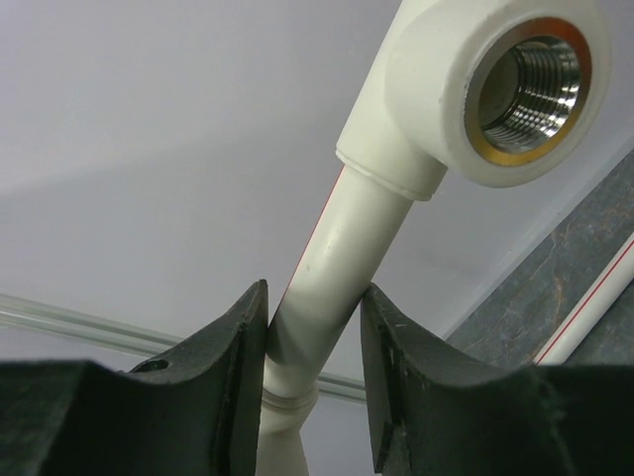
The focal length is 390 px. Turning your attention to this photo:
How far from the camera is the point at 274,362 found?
13.0 centimetres

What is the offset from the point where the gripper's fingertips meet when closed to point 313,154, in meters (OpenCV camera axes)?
(-0.009, -0.121, 0.318)

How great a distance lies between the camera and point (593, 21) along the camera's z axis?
0.250ft

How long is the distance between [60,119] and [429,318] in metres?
0.58

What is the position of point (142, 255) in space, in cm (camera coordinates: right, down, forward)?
(-25.1, 2.2, 53.8)

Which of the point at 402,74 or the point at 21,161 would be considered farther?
the point at 21,161

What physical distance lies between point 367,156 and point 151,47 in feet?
1.26

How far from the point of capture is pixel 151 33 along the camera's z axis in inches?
15.13

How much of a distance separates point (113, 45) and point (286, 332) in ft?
1.31

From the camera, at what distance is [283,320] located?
127 mm

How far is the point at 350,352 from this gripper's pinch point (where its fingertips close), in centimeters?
57.3

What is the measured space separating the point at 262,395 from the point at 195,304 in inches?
20.25

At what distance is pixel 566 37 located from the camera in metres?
0.08

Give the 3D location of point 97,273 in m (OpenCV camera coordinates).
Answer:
(-0.323, 0.048, 0.552)

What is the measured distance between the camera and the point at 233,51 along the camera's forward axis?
398 mm

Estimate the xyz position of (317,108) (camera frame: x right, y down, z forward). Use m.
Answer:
(-0.006, -0.147, 0.437)

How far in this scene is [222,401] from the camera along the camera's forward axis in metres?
0.07

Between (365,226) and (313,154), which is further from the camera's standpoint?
(313,154)

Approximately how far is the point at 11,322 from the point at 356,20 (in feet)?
2.06

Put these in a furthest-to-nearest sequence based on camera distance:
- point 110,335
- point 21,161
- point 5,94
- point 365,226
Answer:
point 110,335 > point 21,161 > point 5,94 > point 365,226

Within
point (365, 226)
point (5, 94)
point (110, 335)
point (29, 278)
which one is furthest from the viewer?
point (110, 335)

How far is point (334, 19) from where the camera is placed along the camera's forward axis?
1.267 ft

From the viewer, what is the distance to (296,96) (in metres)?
0.43

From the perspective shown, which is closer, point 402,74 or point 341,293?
point 402,74

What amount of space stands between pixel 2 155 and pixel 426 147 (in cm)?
53.9

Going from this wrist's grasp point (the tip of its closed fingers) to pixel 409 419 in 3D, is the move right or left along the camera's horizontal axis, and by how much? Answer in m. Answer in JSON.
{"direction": "right", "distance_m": 0.017}

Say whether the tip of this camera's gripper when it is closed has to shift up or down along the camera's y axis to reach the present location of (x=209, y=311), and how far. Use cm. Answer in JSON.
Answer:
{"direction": "down", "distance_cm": 9.5}
